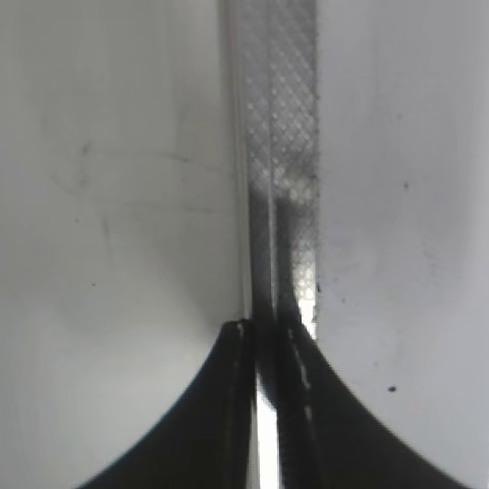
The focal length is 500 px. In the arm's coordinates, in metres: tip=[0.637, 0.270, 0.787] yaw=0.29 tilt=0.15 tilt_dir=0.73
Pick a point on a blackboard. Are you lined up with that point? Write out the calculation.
Blackboard: at (410, 204)
Where the gripper would land: (254, 361)
Error right in the image: about 0.035 m
Error up in the image: about 0.041 m
Image right, in the arm's axes = (cos(yaw), sin(yaw)) = (cos(0.29), sin(0.29)) = (0.958, 0.286)
Image up, in the arm's axes = (-sin(yaw), cos(yaw)) = (-0.286, 0.958)
Move = error right * image right + error up * image up = 0.035 * (0.958, 0.286) + 0.041 * (-0.286, 0.958) = (0.022, 0.049) m
Goal = tip + move = (0.637, 0.270) + (0.022, 0.049) = (0.659, 0.319) m
Length of the move = sqrt(0.022^2 + 0.049^2) = 0.054 m
Lined up (within 0.02 m)? 0.054 >= 0.02, so no
